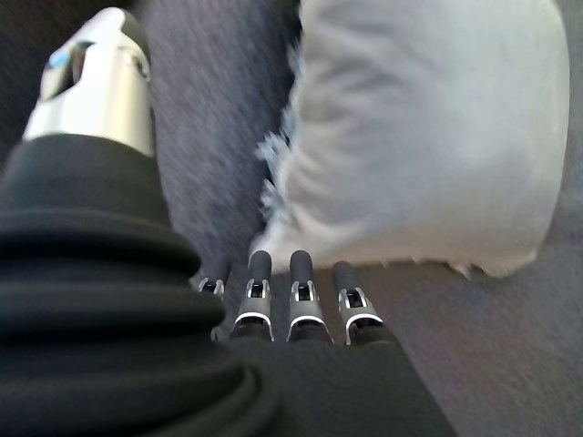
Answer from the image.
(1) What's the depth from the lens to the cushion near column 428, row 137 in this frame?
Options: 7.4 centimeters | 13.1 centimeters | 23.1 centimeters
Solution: 23.1 centimeters
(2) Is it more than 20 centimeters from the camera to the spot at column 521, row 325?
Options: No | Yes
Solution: Yes
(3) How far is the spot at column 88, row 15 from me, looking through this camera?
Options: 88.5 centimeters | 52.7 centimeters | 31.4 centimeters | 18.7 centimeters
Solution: 52.7 centimeters
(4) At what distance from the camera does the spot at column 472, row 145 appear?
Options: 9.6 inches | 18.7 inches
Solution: 9.6 inches
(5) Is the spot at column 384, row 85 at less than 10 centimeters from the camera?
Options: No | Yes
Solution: No
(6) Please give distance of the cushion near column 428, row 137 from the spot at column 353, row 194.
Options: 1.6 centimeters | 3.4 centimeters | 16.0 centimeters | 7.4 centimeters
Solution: 7.4 centimeters
